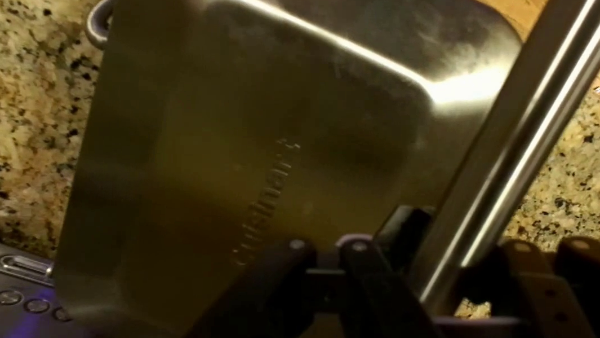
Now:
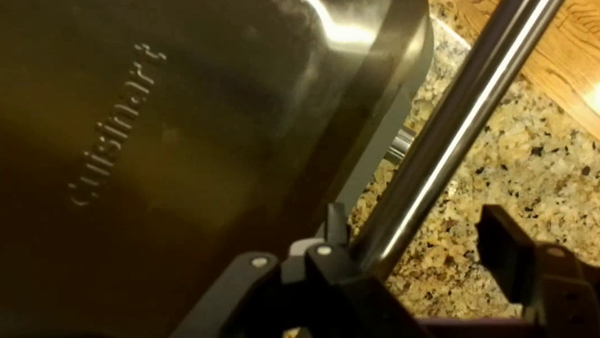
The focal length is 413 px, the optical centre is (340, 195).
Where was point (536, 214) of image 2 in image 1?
[589, 187]
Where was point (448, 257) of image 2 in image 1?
[520, 227]
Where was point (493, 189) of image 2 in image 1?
[554, 172]
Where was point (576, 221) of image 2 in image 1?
out of view
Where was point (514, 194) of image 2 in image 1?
[571, 174]
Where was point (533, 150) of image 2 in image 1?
[585, 139]
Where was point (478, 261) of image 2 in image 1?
[544, 228]
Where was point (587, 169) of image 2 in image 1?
out of view
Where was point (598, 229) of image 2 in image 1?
out of view
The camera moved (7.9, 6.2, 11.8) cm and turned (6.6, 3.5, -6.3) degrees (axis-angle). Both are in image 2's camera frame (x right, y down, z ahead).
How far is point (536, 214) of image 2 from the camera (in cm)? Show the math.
Same point in image 1: (589, 187)
Lens distortion: small
Without the rotation = (589, 187) rotated by (-6.6, -3.5, 6.3) degrees = (554, 259)
Disparity in y = 259 - 214 = 45 px
Pixels from centre = 259 - 195 = 64 px
Depth = (focal length * move down - pixels from centre * move ahead) / disparity = (413 * 6.2 - 64 * 11.8) / 45 = (2560.6 - 755.2) / 45 = 1805.4 / 45 = 40.1 cm
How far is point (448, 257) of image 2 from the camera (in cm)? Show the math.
Same point in image 1: (520, 227)
Lens distortion: small
Without the rotation = (520, 227) rotated by (-6.6, -3.5, 6.3) degrees = (487, 292)
Disparity in x = 487 - 448 = 39 px
Pixels from centre = 487 - 340 = 147 px
Depth = (focal length * move right - pixels from centre * move ahead) / disparity = (413 * 7.9 - 147 * 11.8) / 39 = (3262.7 - 1734.6) / 39 = 1528.1 / 39 = 39.2 cm
